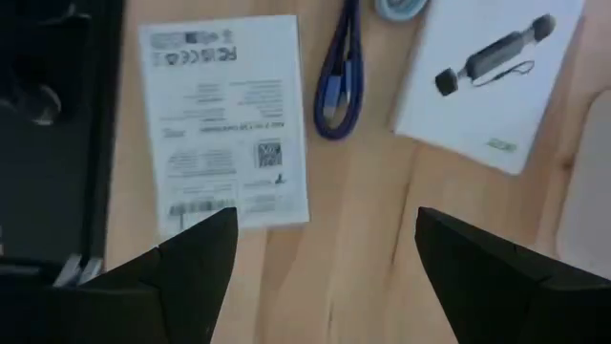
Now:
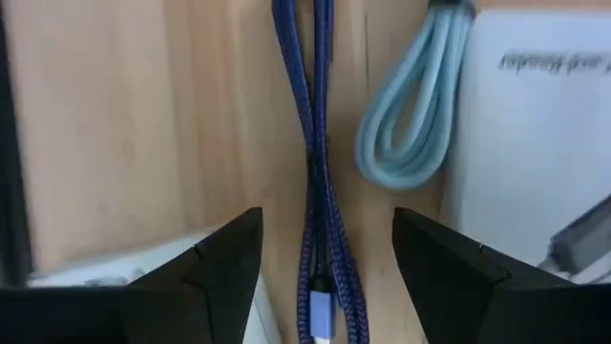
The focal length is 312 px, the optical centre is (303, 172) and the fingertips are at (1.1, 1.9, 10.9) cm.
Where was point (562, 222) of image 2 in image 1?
[474, 50]
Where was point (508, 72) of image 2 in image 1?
out of view
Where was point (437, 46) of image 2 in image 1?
out of view
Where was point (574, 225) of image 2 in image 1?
[480, 52]
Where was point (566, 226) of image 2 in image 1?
[476, 52]
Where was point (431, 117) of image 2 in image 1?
out of view
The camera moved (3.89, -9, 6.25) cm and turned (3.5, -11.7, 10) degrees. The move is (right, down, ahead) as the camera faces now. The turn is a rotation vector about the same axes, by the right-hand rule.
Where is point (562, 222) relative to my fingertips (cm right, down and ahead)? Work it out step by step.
In image 1: (474, 50)
Lens distortion: small
Without the rotation = (474, 50) rotated by (-3.5, 11.7, -10) degrees = (535, 20)
Shift in y = 20 - 222 = -202 px
Pixels from centre = 20 - 172 = -152 px
Depth = (focal length * move down - pixels from centre * move ahead) / shift = (312 * (-9) - (-152) * 6.25) / (-202) = (-2808 - (-950)) / (-202) = -1858 / (-202) = 9.2 cm
Right of the camera ~ 7.8 cm
Down from the camera ~ 1.5 cm
From the fingertips = (right, down, depth) - fingertips = (7.8, 1.5, 9.2) - (1.1, 1.9, 10.9) = (6.7, -0.4, -1.7) cm
Would closing now pinch that exact spot? no
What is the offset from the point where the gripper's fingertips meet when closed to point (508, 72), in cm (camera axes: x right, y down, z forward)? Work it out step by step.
In image 1: out of view, so can't triangulate
Estimated depth ~ 8.9 cm
Right of the camera = (x - centre x) * depth / focal length = (508 - 303) * 8.9 / 312 = 5.8 cm
Down from the camera = (y - centre y) * depth / focal length = (72 - 172) * 8.9 / 312 = -2.9 cm
From the fingertips = (right, down, depth) - fingertips = (5.8, -2.9, 8.9) - (1.1, 1.9, 10.9) = (4.7, -4.8, -2.0) cm
Would closing now pinch that exact spot? no
